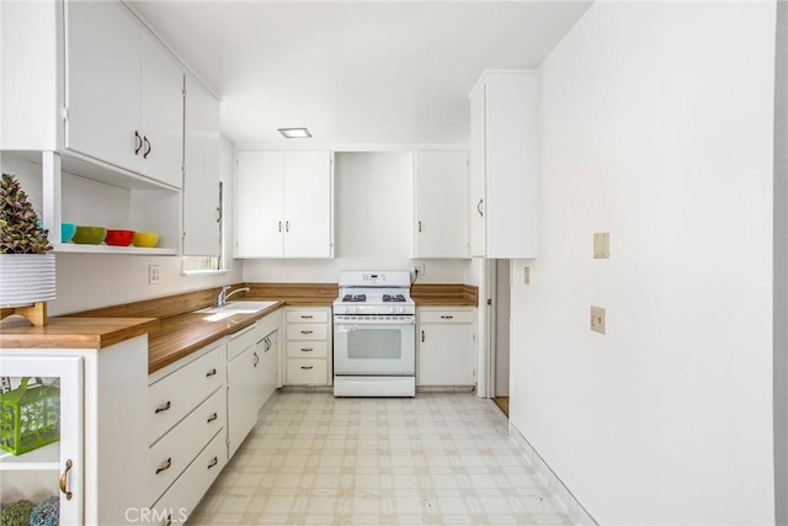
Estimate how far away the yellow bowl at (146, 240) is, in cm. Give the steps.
Edge pixels: (133, 238), (159, 239)
Actual size ≈ 13.1 cm
Size in pixels = √((159 - 133)² + (239 - 238)²) = 26 px
Focal length ≈ 400 px
Distance from the camera = focal length · actual size / size in pixels = 400 · 13.1 / 26 = 201.5 cm
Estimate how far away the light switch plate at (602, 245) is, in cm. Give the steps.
Edge pixels: (601, 232), (601, 259)
Actual size ≈ 11.5 cm
Size in pixels = 259 - 232 = 27 px
Distance from the camera = focal length · actual size / size in pixels = 400 · 11.5 / 27 = 170.4 cm
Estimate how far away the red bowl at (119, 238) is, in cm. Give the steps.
Edge pixels: (105, 236), (134, 238)
Actual size ≈ 13.0 cm
Size in pixels = √((134 - 105)² + (238 - 236)²) = 29 px
Distance from the camera = focal length · actual size / size in pixels = 400 · 13.0 / 29 = 179.3 cm
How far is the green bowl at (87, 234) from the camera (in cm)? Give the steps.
Edge pixels: (73, 234), (106, 235)
Actual size ≈ 13.0 cm
Size in pixels = √((106 - 73)² + (235 - 234)²) = 33 px
Distance from the camera = focal length · actual size / size in pixels = 400 · 13.0 / 33 = 157.6 cm
